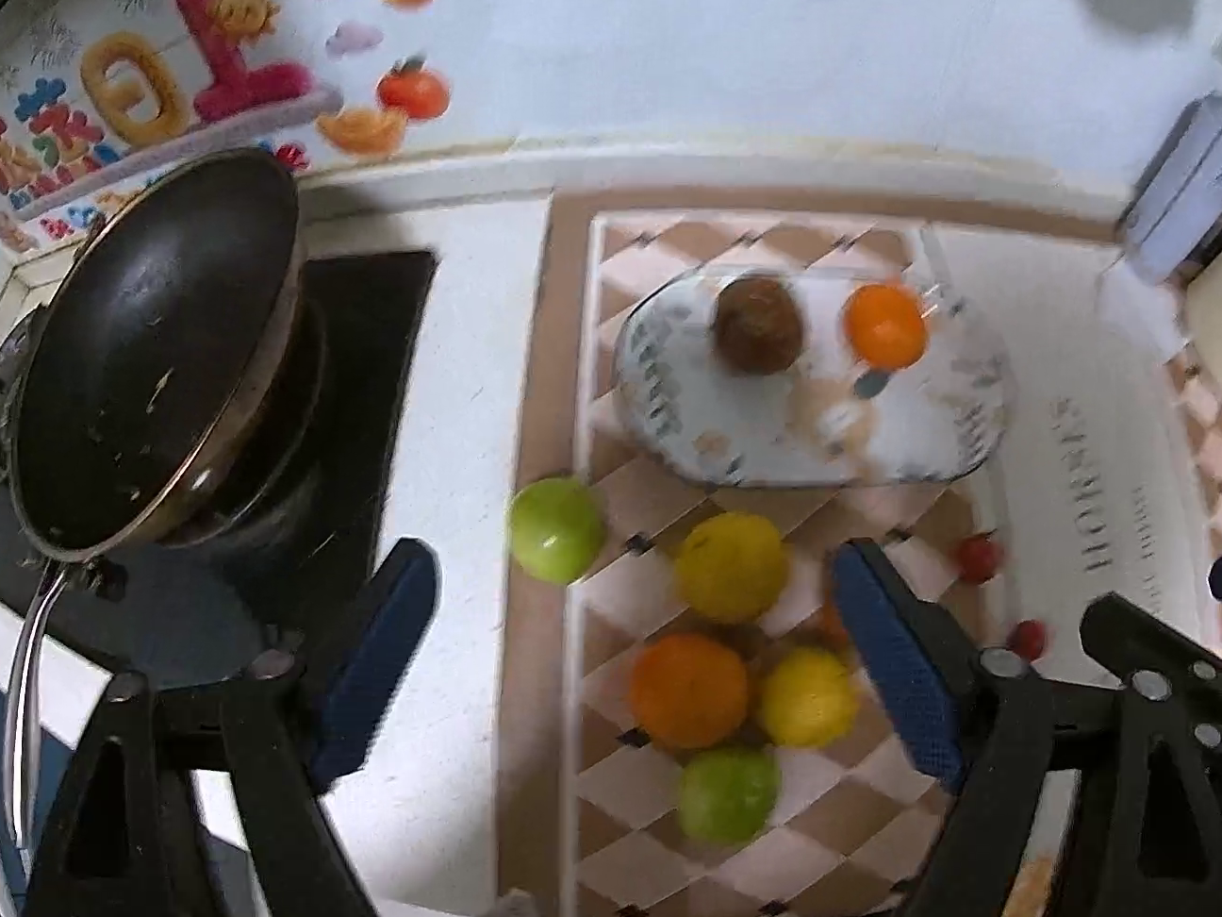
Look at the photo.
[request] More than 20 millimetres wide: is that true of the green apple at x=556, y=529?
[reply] Yes
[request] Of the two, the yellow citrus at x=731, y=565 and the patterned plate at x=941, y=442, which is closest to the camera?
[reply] yellow citrus
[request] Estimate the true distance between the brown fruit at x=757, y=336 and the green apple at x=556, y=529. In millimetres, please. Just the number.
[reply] 164
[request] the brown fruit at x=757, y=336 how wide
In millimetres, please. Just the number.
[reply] 58
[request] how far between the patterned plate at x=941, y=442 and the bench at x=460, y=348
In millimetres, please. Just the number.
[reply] 349
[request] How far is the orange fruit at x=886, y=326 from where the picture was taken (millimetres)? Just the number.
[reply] 346
